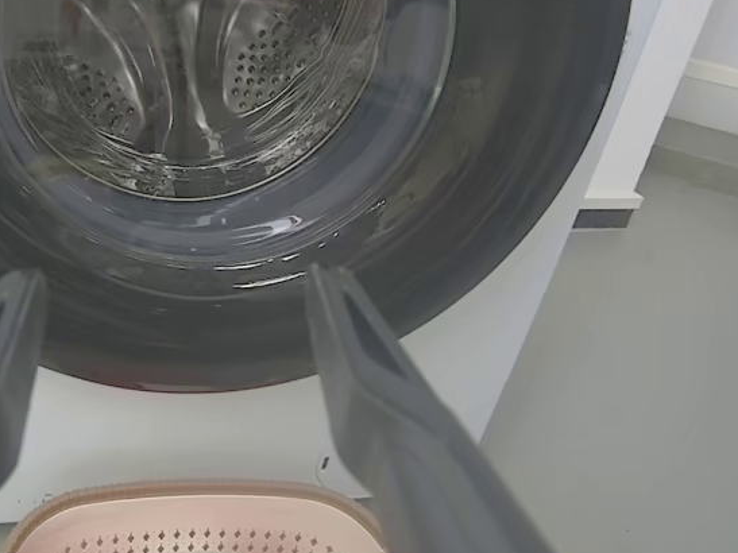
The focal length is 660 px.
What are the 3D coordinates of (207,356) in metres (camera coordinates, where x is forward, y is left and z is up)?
(0.483, 0.118, -0.060)

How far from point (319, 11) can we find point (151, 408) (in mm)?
345

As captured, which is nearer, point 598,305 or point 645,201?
point 598,305

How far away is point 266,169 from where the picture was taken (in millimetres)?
504

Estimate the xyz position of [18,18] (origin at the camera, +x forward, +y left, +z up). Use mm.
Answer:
(370, 215, 162)

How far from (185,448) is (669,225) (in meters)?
1.241

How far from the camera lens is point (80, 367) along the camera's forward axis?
457 mm

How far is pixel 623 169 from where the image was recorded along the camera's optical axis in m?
1.402

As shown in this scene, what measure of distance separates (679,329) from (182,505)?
2.990ft

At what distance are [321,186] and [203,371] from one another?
0.552 feet

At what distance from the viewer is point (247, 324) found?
48.3cm

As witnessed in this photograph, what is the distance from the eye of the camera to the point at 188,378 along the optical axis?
487 mm

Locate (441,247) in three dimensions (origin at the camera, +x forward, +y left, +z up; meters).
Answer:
(0.495, -0.049, 0.021)

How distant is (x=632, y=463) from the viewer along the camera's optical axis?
90.4cm

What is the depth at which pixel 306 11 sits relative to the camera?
0.443 metres

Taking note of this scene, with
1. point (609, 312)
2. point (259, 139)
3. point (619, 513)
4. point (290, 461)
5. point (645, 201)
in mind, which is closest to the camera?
point (259, 139)

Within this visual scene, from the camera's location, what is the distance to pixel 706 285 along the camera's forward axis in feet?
4.357

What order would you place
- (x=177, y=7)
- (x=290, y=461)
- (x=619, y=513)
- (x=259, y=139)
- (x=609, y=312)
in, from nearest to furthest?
(x=177, y=7) → (x=259, y=139) → (x=290, y=461) → (x=619, y=513) → (x=609, y=312)

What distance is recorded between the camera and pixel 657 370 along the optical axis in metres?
1.083

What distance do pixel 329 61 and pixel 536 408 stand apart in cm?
63.2

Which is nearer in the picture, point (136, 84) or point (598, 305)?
point (136, 84)

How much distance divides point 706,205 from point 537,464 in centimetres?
102.5

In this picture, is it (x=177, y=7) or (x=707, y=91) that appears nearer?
(x=177, y=7)
